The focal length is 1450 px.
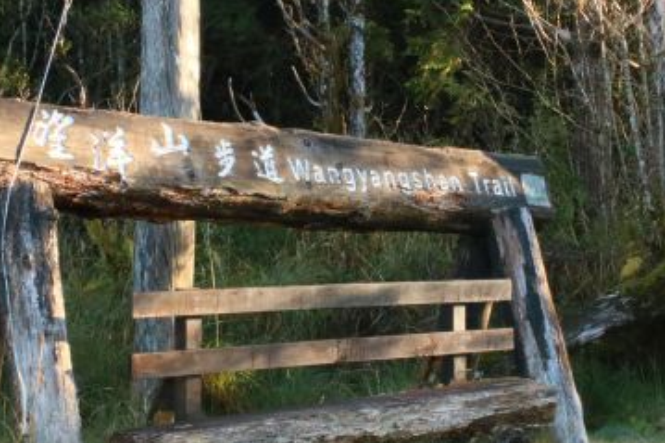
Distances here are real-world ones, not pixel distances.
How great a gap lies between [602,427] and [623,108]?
178 inches

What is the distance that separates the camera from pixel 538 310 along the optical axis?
9662 millimetres

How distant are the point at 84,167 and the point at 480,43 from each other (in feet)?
32.4

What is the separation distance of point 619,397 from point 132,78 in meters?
10.2

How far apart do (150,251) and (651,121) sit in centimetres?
529

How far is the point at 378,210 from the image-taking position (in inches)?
355

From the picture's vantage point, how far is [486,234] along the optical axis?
9.87 m

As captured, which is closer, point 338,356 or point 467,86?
point 338,356

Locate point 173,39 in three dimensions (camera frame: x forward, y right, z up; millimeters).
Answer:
(9847, -1085, 1236)

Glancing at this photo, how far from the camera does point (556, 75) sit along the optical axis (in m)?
14.7

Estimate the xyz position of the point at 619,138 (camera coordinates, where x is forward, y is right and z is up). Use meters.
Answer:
(13.92, 2.75, 0.80)

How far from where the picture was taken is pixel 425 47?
54.7ft

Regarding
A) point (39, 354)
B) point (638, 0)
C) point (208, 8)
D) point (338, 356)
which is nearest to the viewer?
point (39, 354)

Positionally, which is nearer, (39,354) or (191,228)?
(39,354)

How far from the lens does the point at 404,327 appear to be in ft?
37.6

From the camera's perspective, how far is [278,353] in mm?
8027

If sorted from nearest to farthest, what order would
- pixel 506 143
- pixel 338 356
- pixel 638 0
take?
pixel 338 356 < pixel 638 0 < pixel 506 143

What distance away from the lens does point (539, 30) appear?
1410 centimetres

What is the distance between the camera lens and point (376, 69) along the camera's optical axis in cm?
1794

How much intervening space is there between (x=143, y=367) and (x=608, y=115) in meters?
7.49

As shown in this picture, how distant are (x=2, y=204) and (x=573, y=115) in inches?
347

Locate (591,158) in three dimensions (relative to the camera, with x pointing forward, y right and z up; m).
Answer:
(13.94, 2.49, 0.60)

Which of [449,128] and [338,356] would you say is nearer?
[338,356]
